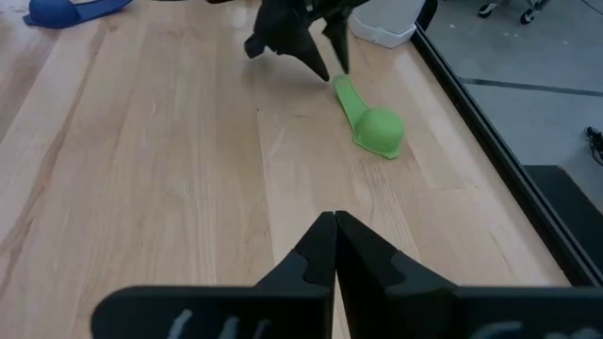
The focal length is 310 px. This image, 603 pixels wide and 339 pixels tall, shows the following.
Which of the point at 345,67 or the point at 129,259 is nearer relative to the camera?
the point at 129,259

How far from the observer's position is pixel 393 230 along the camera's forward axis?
301 millimetres

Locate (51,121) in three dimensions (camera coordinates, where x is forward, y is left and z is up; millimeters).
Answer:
(295, 247, 48)

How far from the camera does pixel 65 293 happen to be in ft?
0.69

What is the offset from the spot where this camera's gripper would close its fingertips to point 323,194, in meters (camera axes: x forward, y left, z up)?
(0.201, -0.010, -0.006)

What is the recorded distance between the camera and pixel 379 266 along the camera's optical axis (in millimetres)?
65

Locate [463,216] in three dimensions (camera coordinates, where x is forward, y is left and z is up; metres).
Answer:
(0.330, -0.174, -0.050)

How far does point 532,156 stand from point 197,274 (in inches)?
83.76

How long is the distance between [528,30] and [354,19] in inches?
136.42

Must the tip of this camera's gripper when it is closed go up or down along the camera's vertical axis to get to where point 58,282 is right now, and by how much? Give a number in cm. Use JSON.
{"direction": "down", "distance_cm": 6.1}

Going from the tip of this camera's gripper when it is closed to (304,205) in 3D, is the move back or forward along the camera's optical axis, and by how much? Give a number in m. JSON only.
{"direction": "forward", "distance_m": 0.187}

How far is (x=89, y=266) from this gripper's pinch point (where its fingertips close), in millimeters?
213

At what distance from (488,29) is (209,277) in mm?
3430

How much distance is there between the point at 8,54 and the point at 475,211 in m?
0.55

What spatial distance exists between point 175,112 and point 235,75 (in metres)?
0.10

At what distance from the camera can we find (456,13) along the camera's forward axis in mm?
2882

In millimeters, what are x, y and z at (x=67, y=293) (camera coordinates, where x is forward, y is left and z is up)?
(212, 166, -86)

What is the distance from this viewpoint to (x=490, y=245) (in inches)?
12.38

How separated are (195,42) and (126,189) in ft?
0.80

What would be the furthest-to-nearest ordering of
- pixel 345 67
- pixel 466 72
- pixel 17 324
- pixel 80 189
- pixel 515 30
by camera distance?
pixel 515 30
pixel 466 72
pixel 345 67
pixel 80 189
pixel 17 324

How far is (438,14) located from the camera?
9.111 ft

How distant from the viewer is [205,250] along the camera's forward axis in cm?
25.0

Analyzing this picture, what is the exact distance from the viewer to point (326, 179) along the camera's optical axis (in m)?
0.32

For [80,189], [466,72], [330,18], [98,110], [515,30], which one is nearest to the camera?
[80,189]

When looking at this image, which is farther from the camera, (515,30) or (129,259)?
(515,30)

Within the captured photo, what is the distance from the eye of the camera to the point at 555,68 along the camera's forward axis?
258.9 centimetres

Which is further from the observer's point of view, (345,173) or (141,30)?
(141,30)
